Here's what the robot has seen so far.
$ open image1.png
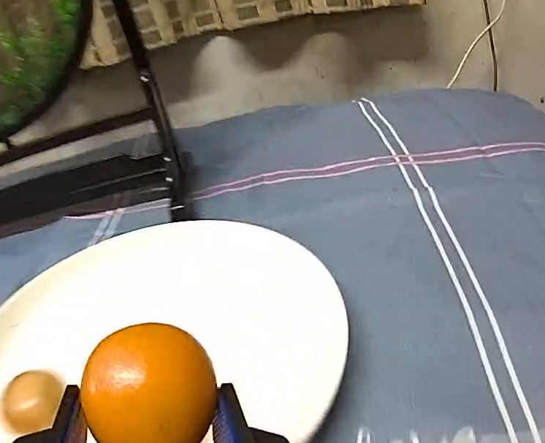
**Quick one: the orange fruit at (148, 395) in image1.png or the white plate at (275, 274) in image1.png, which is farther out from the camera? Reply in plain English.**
The white plate lies farther out.

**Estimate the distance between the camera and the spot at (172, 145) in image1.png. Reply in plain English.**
I'd say 43.1 centimeters.

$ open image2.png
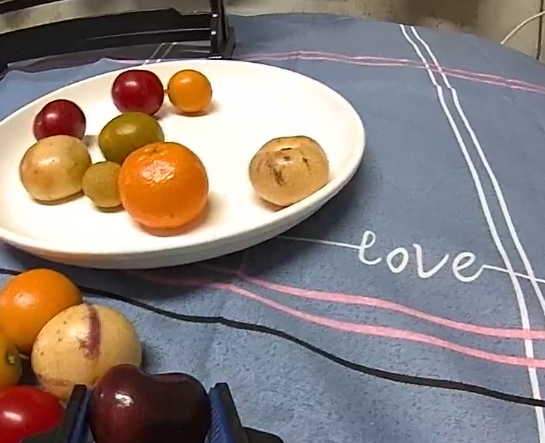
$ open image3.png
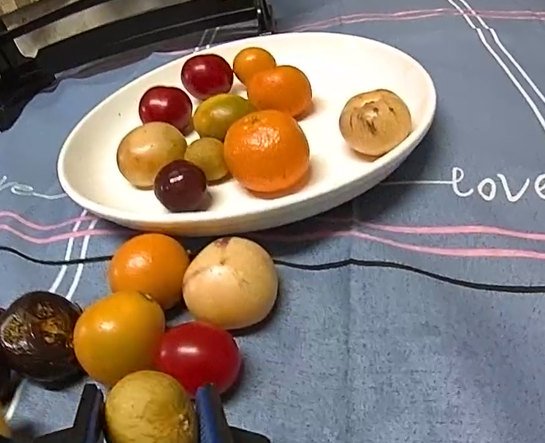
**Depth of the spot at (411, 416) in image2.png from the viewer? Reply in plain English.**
15.2 centimeters.

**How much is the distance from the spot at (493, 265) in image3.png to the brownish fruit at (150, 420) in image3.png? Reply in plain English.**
approx 16.1 centimeters

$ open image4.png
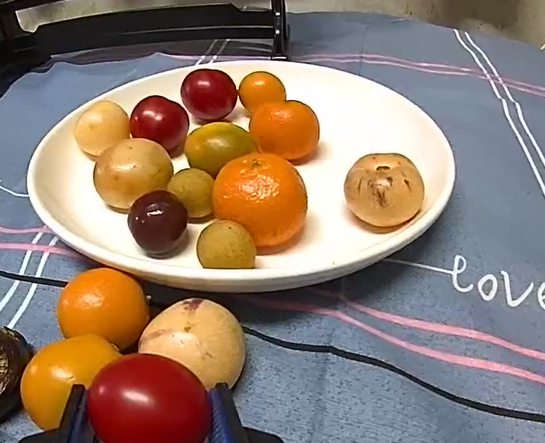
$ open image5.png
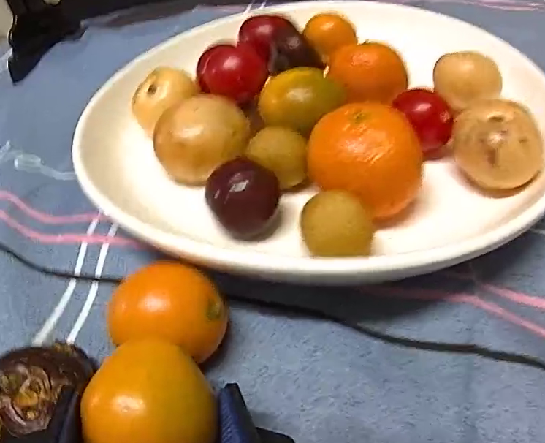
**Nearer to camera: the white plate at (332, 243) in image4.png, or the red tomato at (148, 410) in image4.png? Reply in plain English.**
The red tomato is closer.

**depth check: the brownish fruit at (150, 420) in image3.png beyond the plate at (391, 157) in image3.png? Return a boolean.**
False

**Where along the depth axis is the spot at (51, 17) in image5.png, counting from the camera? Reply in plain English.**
Close to 44.4 centimeters.

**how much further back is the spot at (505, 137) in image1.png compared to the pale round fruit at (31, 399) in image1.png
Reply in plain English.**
By about 21.8 centimeters.

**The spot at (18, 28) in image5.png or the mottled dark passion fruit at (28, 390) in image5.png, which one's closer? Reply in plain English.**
The mottled dark passion fruit at (28, 390) in image5.png is closest.

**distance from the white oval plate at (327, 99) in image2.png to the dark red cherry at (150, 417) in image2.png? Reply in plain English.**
It comes to 26.0 centimeters.

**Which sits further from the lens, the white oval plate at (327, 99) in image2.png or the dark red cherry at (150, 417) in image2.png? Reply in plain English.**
I think the white oval plate.

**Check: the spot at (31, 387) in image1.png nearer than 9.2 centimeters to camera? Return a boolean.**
False

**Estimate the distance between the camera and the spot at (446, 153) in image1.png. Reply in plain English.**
Maybe 41.3 centimeters.

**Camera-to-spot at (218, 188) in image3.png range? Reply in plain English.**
The depth is 26.2 centimeters.

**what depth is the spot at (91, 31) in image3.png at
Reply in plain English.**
It's roughly 49.2 centimeters from the lens.

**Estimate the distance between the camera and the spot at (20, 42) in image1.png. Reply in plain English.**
About 37.3 centimeters.

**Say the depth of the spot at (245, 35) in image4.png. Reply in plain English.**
45.8 centimeters from the camera.

